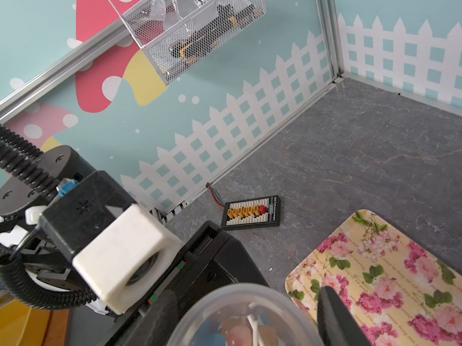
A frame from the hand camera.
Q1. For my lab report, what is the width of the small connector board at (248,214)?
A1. 6.6 cm

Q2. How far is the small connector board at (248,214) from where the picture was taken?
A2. 58.8 cm

